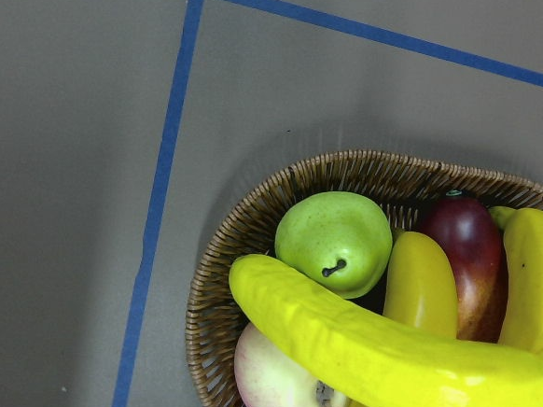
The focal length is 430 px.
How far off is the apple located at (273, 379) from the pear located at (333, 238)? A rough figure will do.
About 4 in.
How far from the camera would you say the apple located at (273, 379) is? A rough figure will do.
About 10 in.
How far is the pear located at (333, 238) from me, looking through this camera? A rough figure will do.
About 10 in.
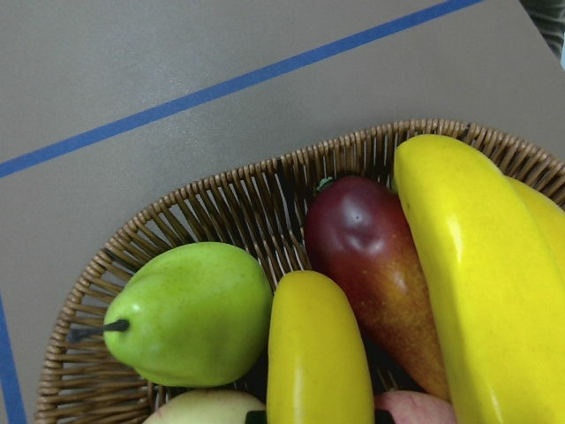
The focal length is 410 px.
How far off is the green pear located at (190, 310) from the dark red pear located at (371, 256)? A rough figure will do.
About 3 in.
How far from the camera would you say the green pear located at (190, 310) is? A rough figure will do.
About 7 in.
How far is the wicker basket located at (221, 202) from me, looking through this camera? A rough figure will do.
About 9 in.
